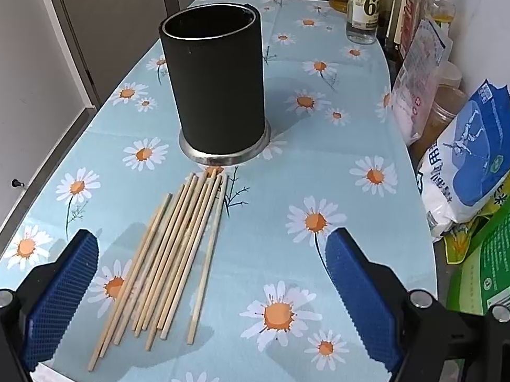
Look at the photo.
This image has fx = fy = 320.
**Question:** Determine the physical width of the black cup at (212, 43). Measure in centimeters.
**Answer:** approximately 9.9 cm

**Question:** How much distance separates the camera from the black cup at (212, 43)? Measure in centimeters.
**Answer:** approximately 28.8 cm

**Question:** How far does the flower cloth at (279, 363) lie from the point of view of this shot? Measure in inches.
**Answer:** approximately 8.7 in

